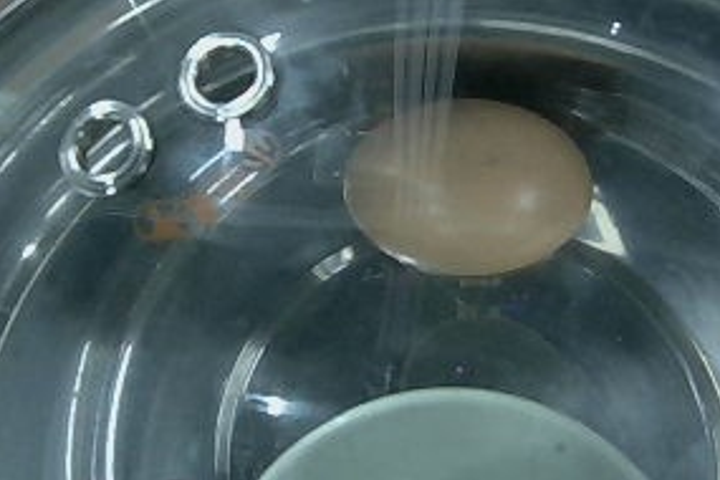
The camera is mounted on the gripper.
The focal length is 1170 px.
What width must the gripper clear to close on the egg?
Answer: Approximately 2.4 in
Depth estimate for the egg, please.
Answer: Approximately 11.0 in
